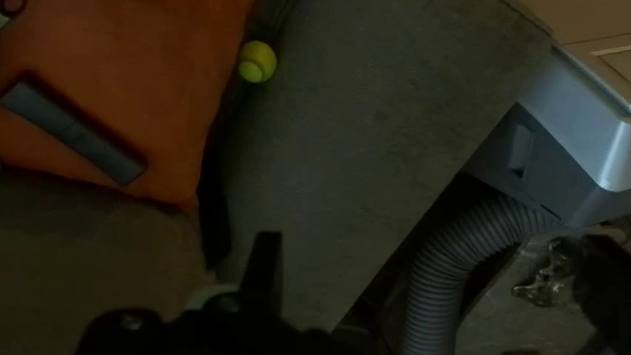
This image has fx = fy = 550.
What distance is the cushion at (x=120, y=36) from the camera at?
65.9 cm.
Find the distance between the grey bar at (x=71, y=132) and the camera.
68.5 cm.
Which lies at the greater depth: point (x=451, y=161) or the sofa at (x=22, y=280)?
Point (x=451, y=161).
